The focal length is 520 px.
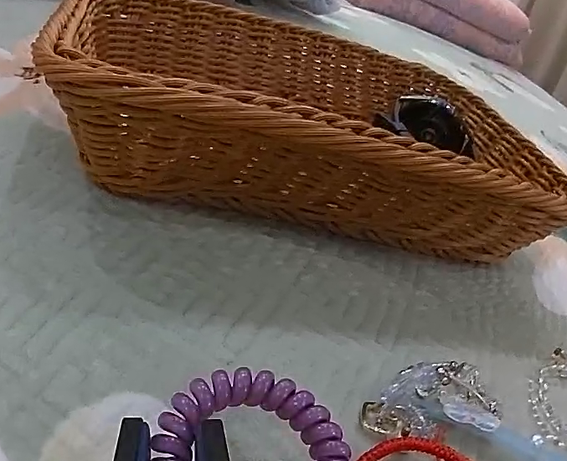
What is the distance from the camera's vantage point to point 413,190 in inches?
8.77

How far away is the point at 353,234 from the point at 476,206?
6.2 centimetres

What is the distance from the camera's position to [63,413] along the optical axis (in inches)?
4.99

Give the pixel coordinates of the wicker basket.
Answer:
(271, 147)

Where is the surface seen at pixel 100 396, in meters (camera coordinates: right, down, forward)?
(-0.052, 0.047, 0.136)

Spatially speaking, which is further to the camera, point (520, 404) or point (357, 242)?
point (357, 242)

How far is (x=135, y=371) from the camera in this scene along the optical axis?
5.80 inches

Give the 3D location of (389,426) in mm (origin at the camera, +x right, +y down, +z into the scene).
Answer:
(38, 64, 165)

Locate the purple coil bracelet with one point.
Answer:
(271, 398)

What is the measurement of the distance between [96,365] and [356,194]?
0.135 metres

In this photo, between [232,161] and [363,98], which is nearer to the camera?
[232,161]

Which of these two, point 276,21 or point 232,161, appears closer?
point 232,161

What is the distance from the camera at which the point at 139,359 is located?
152 mm

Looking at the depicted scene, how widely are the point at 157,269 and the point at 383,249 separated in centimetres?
12.1

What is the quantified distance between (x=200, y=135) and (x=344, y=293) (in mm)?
87

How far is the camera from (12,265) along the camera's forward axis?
16.3 centimetres

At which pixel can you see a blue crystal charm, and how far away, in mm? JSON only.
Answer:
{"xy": [464, 411], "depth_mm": 170}

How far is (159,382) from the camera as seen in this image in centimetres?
14.7

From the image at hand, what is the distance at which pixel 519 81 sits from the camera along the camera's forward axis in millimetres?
1262

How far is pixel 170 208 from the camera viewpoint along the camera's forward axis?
0.221 m
